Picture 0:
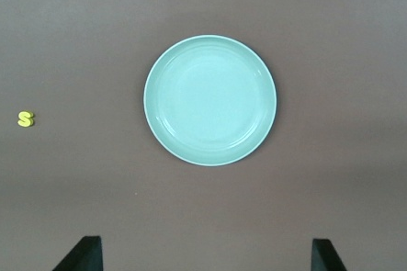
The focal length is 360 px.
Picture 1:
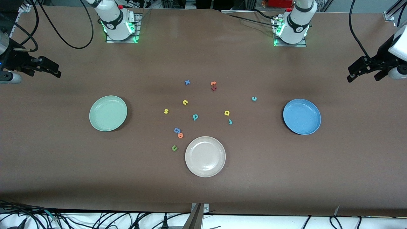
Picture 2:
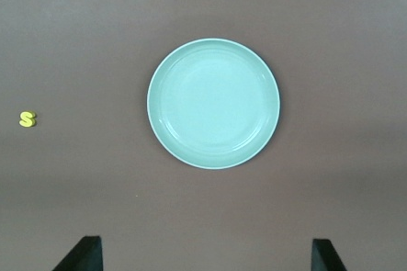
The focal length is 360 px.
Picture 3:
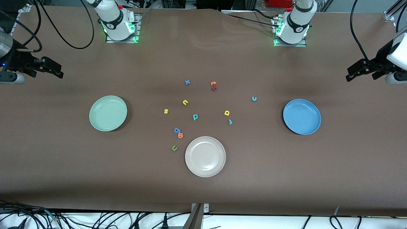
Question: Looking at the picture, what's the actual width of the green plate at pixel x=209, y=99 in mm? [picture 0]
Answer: 200

